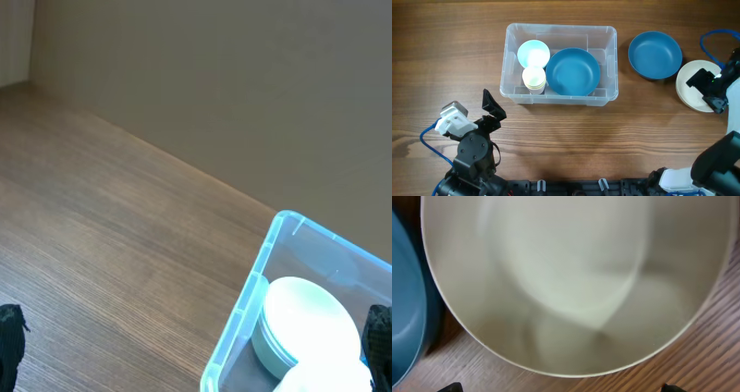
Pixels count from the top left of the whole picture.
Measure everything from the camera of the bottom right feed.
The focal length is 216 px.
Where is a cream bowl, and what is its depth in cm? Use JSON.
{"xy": [576, 282], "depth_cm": 19.5}
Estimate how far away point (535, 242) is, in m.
0.192
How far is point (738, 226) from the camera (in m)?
0.177
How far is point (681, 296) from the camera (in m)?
0.153
